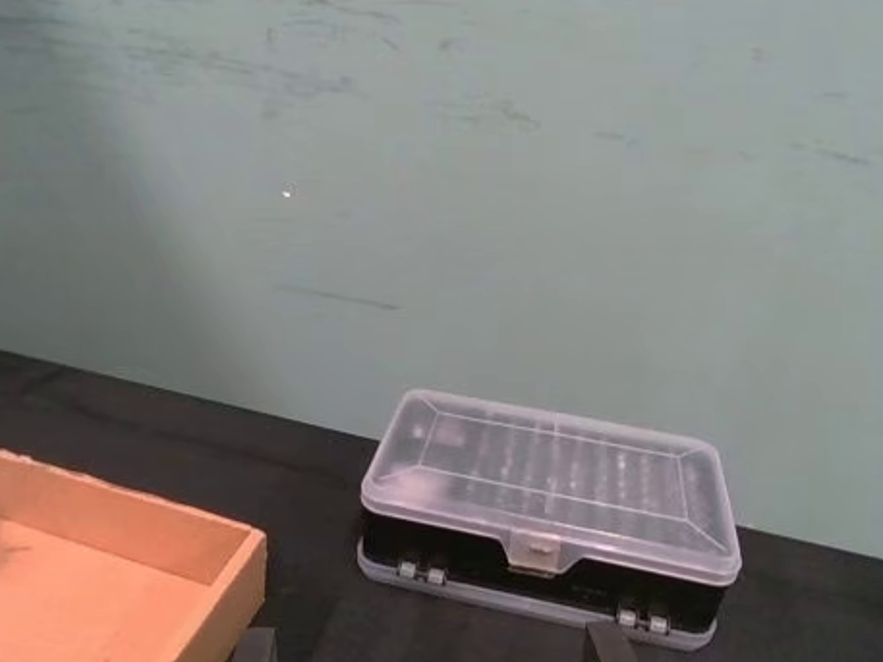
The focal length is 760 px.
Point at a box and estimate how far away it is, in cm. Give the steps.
Pixel: (549, 516)
Edges: (366, 475), (738, 554)
Apparent span = √((738 - 366)² + (554 - 475)²) = 380 px
True span ≈ 15.5 cm
Distance from the camera = focal length · true span / apparent span = 760 · 15.5 / 380 = 31.0 cm
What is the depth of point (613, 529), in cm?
31.1
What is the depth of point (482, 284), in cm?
66.6
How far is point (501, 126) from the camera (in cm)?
59.5
